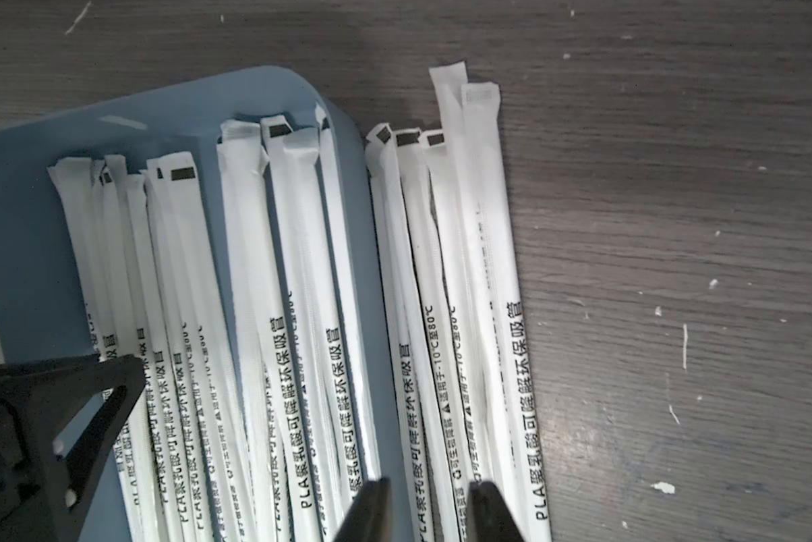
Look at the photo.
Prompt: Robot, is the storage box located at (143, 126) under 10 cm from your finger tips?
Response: no

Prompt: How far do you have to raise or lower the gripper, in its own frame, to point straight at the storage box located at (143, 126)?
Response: 4.1 cm up

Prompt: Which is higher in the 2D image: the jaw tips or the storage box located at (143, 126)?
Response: the storage box located at (143, 126)

